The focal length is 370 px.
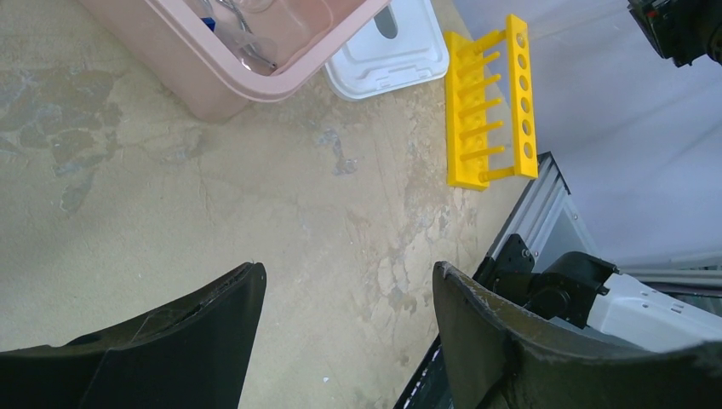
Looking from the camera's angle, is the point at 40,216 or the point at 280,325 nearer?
the point at 40,216

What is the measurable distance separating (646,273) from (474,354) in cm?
79.1

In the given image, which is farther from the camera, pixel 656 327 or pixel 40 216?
pixel 656 327

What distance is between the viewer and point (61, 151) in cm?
27.1

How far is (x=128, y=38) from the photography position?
278mm

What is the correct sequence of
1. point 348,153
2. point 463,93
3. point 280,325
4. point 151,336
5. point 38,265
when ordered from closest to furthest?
point 151,336 < point 38,265 < point 280,325 < point 348,153 < point 463,93

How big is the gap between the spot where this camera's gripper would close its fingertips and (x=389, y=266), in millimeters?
299

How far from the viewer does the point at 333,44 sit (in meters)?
0.25

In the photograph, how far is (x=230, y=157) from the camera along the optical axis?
1.131ft

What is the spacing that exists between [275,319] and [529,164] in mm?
365

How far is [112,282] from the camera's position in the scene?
0.28 m

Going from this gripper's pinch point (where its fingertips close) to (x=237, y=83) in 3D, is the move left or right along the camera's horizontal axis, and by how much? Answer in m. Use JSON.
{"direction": "left", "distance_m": 0.066}

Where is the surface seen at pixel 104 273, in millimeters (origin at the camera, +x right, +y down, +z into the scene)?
(-202, 51, 278)

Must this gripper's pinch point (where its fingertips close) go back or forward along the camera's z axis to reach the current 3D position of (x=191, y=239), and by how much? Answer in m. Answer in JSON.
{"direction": "forward", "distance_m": 0.168}

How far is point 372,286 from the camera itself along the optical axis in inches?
16.66

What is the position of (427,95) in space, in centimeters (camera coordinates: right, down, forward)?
(8.6, -15.8, 51.5)

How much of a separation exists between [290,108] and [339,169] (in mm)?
84

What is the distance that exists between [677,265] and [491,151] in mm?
464

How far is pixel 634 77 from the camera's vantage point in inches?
21.16

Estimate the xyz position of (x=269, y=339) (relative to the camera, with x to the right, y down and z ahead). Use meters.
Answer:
(-0.092, 0.125, 0.347)

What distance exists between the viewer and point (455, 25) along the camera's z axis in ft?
1.89

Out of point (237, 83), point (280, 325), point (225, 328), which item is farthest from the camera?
point (280, 325)

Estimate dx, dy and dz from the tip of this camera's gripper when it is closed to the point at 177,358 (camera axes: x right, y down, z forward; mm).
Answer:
(-33, 8, -69)

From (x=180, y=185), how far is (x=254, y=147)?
0.258ft

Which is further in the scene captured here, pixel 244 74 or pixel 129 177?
pixel 129 177

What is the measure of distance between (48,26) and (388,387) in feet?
1.50

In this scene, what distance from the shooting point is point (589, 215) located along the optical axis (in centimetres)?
71.2
